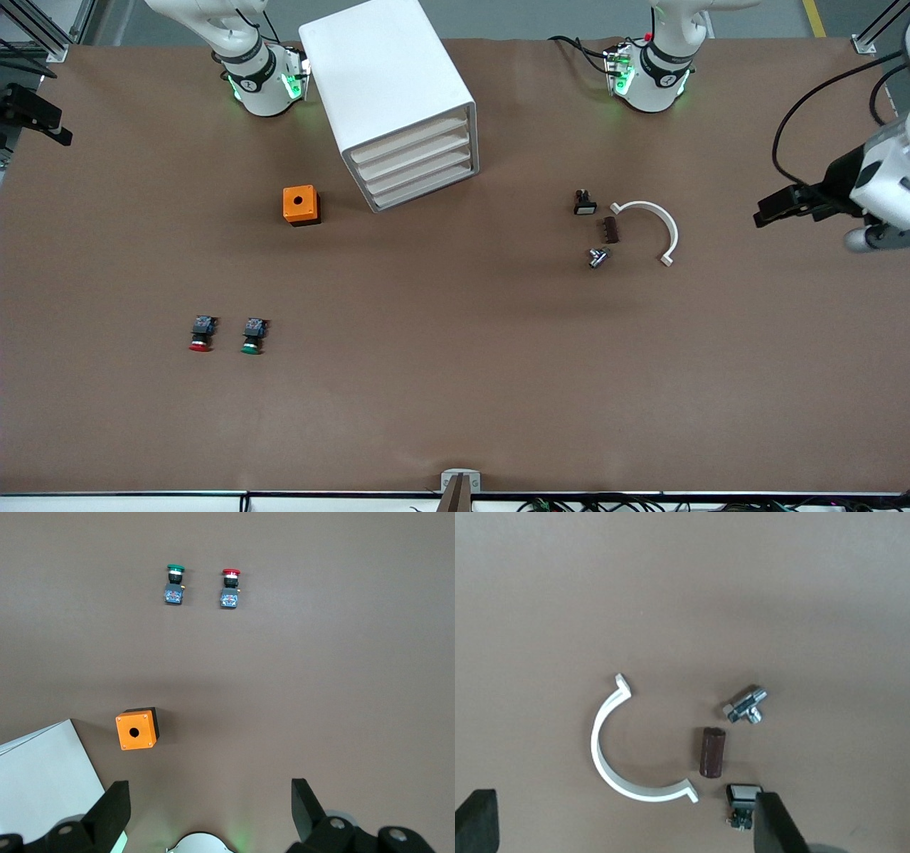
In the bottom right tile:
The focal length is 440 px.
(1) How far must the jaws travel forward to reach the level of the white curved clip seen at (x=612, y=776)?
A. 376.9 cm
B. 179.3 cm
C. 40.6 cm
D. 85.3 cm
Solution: C.
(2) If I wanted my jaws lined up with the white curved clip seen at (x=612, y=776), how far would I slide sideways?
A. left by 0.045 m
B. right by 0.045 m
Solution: A.
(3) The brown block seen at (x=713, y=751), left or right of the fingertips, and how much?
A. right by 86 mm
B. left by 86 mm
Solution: A.
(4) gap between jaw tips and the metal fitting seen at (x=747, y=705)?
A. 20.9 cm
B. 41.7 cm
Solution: B.
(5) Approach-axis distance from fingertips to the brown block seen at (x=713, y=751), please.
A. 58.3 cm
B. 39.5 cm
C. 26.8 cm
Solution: B.
